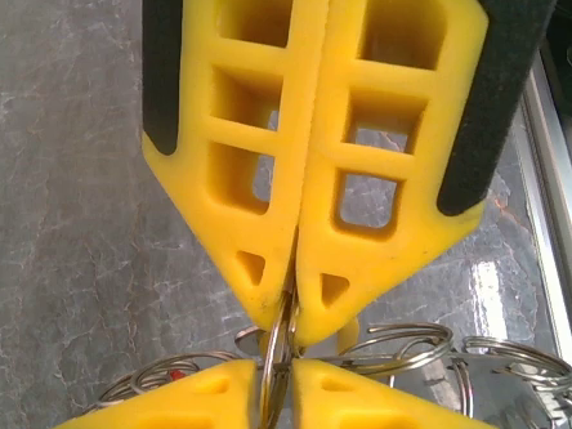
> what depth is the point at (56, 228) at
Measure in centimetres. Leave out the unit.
28.4
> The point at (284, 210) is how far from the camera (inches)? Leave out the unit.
3.1
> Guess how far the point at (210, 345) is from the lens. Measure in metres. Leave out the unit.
0.251
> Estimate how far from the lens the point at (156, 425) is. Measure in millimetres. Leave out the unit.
72
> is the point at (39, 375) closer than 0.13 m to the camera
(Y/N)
N
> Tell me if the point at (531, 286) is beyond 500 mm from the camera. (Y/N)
N
